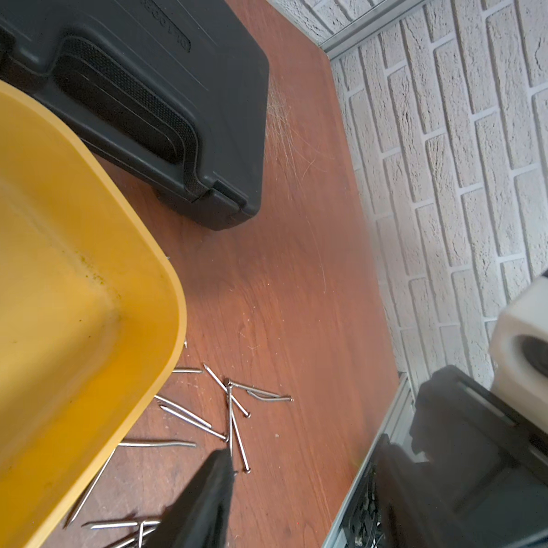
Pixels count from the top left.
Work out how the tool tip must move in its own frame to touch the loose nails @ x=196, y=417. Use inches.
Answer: Left: 3.7 in, down: 4.9 in and forward: 4.8 in
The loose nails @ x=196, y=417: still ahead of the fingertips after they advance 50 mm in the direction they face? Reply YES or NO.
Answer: YES
